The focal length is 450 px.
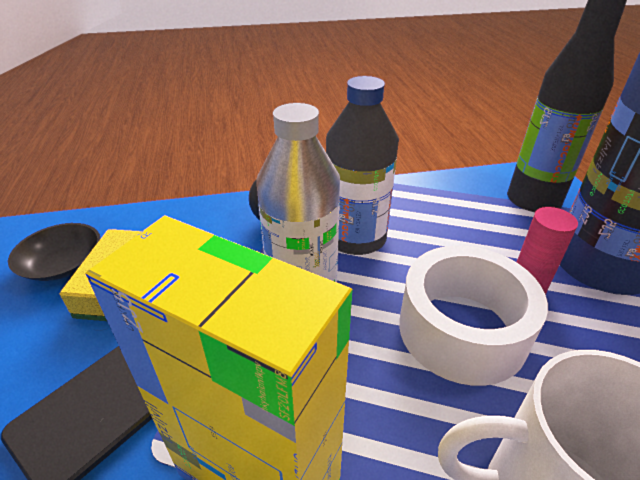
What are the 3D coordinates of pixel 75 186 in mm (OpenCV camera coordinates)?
(-1164, -255, 2125)

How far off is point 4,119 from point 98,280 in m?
3.209

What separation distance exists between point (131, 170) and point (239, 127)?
0.678 metres

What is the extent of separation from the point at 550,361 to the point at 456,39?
4.310m

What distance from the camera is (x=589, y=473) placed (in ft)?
0.904

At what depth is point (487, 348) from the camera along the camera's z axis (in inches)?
11.78

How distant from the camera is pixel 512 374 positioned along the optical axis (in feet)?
1.085

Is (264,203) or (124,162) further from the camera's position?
(124,162)

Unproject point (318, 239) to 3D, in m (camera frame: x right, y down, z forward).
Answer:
(-0.001, 0.000, 0.329)

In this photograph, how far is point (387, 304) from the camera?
1.274 ft

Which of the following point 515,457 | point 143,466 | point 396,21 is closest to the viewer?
point 515,457

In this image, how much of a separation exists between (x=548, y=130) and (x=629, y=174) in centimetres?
11.5

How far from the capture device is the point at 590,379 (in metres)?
0.244

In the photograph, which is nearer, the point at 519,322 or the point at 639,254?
the point at 519,322

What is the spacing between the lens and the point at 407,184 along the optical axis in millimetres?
540

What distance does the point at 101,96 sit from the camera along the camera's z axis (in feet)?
9.749

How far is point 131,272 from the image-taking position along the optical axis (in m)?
0.166
